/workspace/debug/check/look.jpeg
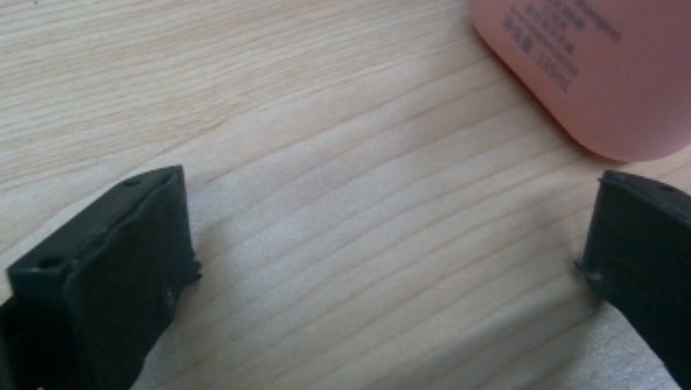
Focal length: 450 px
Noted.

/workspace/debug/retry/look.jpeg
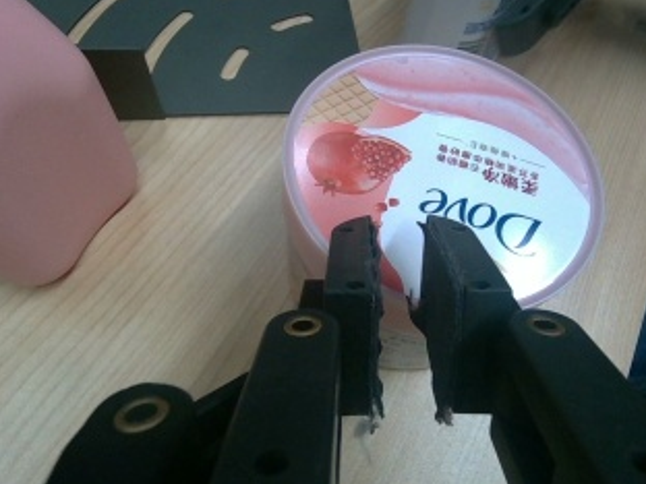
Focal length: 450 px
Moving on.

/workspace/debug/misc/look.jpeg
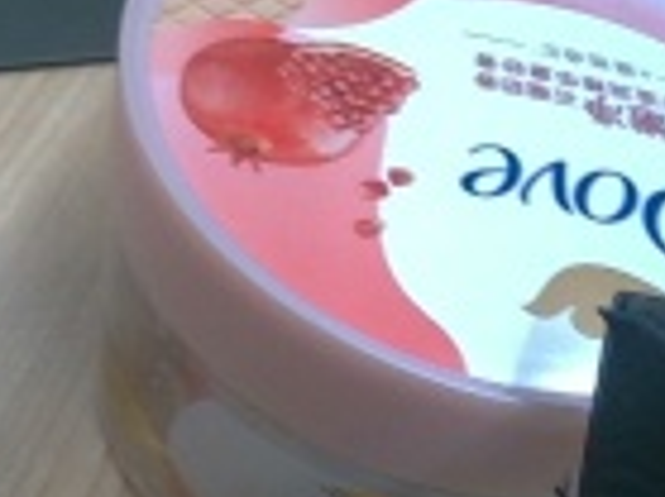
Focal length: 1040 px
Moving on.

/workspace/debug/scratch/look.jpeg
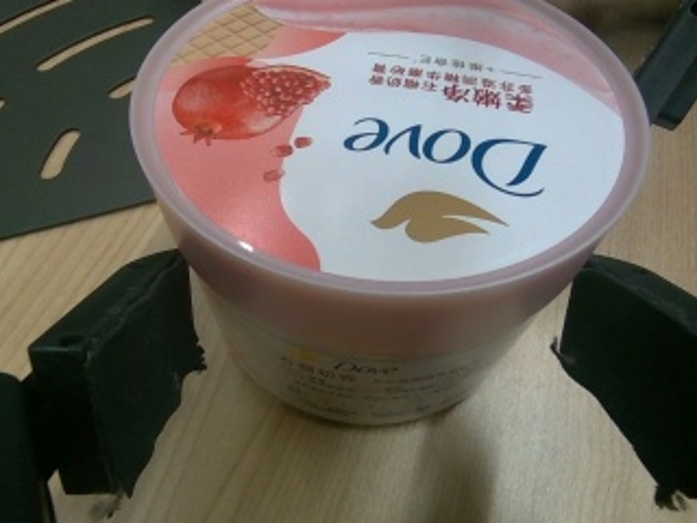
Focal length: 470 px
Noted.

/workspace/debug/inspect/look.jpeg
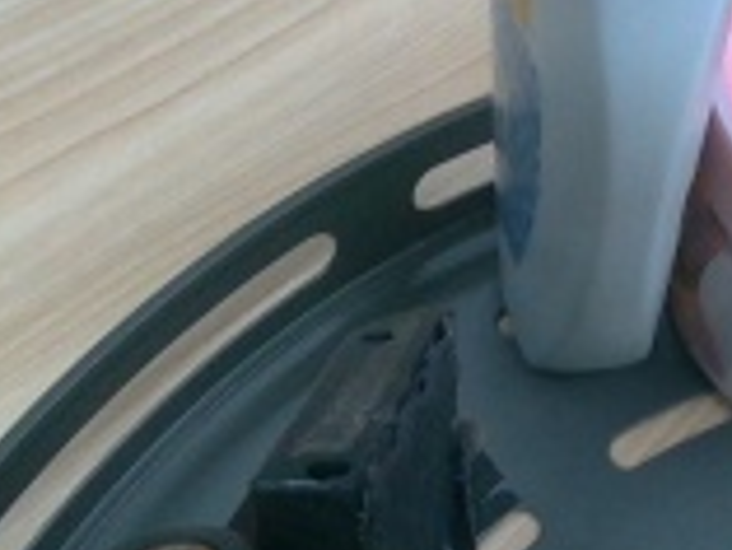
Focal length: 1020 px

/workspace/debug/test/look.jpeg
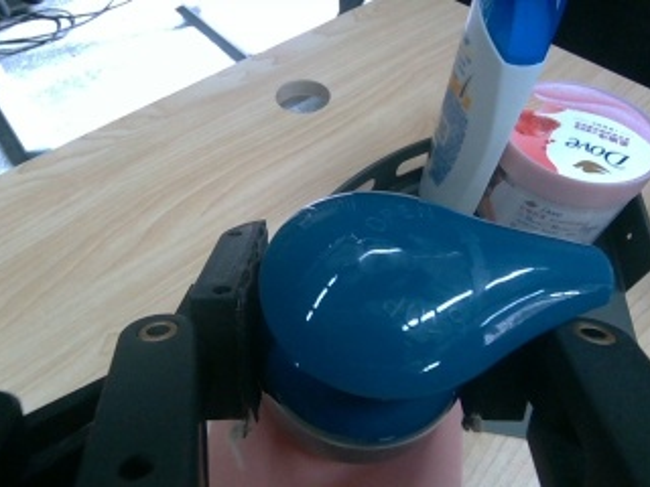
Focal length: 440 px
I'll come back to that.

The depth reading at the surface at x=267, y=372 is 0.08m.
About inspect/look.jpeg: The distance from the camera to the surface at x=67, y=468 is 0.21m.
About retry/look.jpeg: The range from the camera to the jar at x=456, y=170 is 0.13m.
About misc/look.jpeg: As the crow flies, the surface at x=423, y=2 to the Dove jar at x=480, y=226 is 0.04m.
